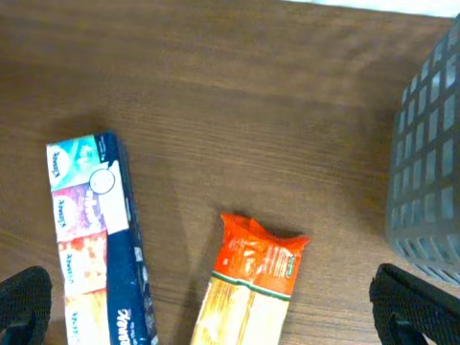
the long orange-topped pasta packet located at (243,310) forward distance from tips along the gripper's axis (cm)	14
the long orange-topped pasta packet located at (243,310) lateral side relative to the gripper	right
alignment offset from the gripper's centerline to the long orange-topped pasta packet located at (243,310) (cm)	right: 2 and down: 18
